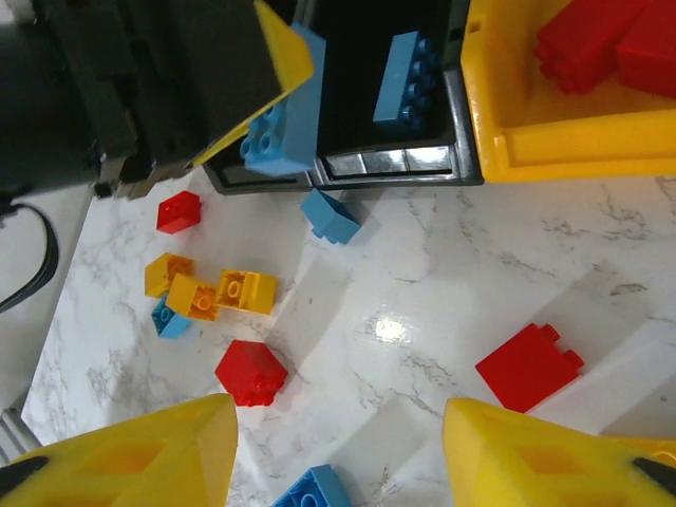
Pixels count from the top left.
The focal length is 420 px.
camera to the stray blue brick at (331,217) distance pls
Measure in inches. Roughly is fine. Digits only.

11

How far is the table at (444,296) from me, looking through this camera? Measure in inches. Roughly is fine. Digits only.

10

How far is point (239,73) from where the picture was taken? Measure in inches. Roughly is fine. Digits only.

6

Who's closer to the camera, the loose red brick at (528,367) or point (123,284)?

loose red brick at (528,367)

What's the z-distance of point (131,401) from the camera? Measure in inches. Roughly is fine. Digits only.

17

